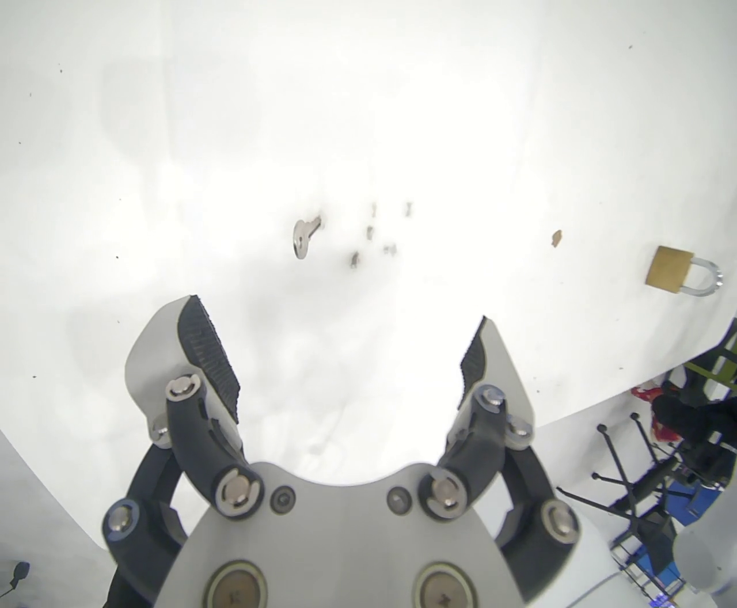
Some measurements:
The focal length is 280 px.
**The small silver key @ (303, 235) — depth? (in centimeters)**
15.9 cm

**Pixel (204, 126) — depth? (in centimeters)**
12.5 cm

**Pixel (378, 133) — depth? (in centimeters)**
14.9 cm

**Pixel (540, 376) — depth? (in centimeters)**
29.4 cm

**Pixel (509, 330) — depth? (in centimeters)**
24.8 cm

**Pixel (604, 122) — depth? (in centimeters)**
19.2 cm

